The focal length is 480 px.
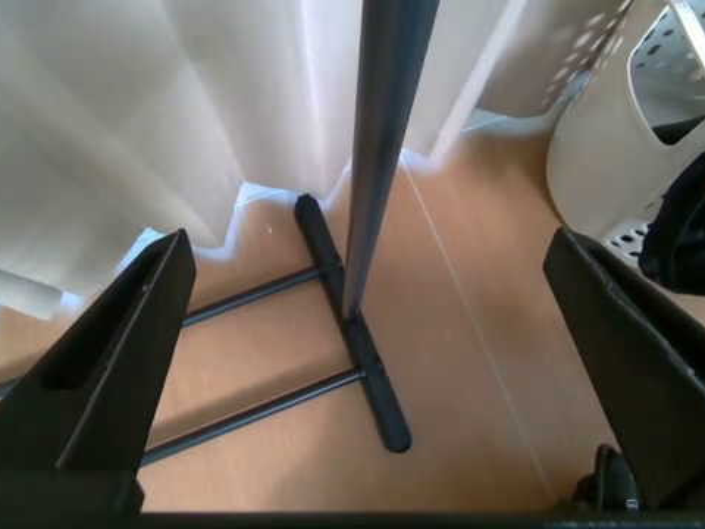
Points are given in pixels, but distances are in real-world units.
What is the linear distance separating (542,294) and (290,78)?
0.525 m

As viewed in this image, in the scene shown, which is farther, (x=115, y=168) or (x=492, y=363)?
(x=492, y=363)

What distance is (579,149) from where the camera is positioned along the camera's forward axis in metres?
0.684

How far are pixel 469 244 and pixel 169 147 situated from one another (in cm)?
48.7

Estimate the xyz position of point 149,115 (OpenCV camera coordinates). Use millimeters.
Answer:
(-196, -144, 457)

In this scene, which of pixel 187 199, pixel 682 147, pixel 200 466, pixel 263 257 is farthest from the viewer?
pixel 263 257

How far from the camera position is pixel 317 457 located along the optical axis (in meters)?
0.691

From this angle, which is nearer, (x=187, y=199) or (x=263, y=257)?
(x=187, y=199)

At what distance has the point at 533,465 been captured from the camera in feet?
2.296

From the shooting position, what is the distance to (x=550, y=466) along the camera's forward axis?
0.700 metres

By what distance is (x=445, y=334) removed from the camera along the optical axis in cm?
75.0

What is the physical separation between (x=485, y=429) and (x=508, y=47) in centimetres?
54.2

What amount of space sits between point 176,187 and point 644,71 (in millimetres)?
767

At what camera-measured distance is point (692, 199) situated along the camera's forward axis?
1.522ft

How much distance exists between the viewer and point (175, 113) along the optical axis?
0.501 meters

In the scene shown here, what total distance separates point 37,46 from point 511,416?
705 mm

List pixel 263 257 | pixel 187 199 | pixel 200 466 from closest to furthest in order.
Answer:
pixel 187 199 < pixel 200 466 < pixel 263 257

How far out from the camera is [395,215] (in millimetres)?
809

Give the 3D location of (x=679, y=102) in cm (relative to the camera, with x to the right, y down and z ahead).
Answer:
(56.0, -27.9, 84.5)

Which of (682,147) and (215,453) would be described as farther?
(215,453)

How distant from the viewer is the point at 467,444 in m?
0.705

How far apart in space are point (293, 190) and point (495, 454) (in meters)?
0.498

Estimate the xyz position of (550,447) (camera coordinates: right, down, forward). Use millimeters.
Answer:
(285, 265, 708)
